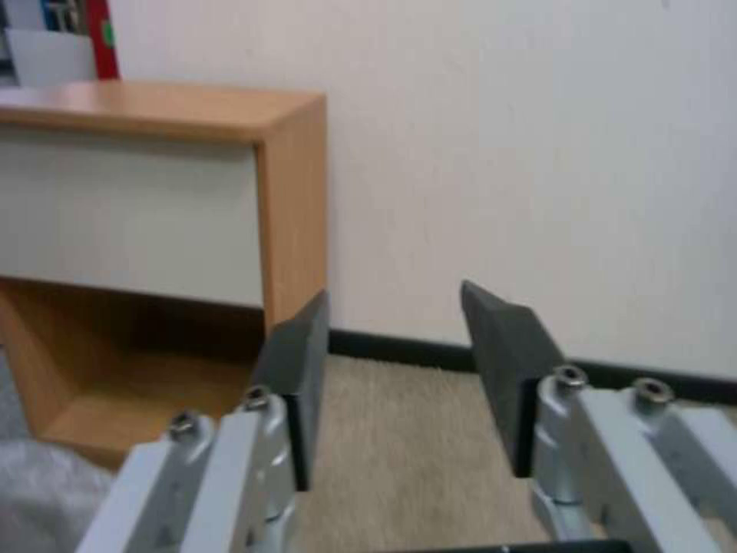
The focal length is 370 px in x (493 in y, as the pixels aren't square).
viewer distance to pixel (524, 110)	71 cm.
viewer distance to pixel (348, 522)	59 cm.
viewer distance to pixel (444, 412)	80 cm.
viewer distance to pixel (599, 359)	88 cm.
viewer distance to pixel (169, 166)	42 cm.
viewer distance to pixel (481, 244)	80 cm.
